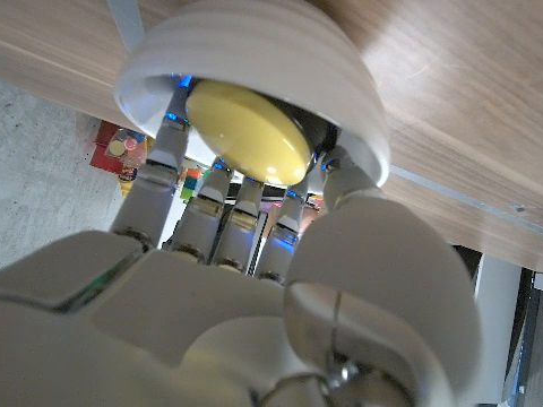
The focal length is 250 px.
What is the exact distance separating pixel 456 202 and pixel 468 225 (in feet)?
0.450

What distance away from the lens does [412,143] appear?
0.701 feet

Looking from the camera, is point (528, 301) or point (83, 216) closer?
point (83, 216)

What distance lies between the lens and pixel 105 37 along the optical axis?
19.0 centimetres

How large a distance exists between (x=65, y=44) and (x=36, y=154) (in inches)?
16.23

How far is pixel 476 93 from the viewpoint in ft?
0.464

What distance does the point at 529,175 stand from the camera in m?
0.212

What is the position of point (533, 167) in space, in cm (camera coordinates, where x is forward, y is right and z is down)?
(19.8, 20.8, -2.6)

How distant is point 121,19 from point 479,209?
43.1 cm

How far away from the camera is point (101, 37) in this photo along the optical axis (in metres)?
0.192

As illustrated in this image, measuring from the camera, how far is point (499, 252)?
0.607 meters

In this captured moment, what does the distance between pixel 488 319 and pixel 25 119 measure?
2.465 meters

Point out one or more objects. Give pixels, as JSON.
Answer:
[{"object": "yellow button", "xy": [246, 133]}, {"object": "white bowl", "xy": [255, 51]}]

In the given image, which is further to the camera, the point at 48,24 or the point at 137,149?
the point at 137,149

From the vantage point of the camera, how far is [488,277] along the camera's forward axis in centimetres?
169.7

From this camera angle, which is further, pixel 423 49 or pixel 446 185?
pixel 446 185

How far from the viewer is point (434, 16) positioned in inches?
4.21

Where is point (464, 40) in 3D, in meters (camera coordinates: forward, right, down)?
(0.114, 0.087, -0.068)
